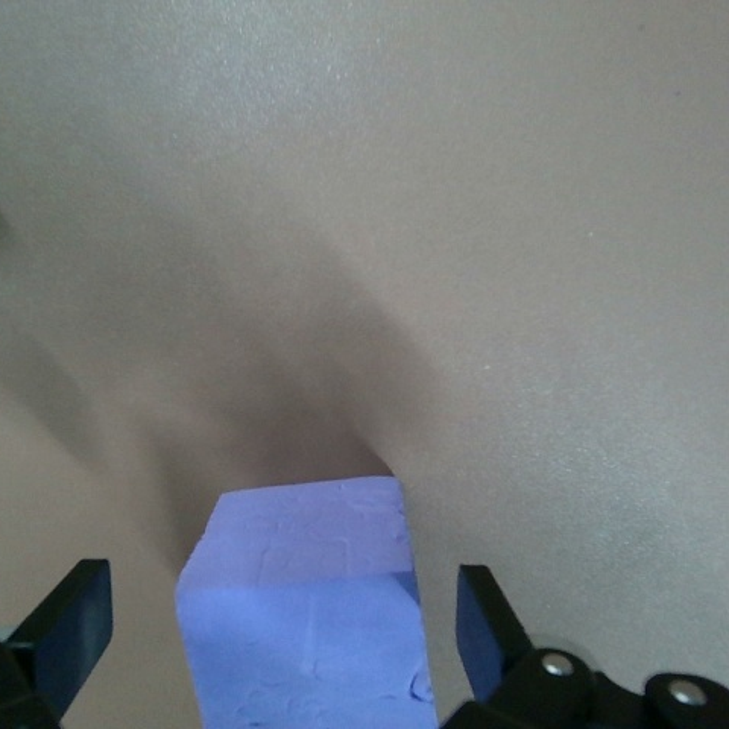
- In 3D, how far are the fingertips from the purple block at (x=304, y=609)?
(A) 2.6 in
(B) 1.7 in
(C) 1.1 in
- (C)
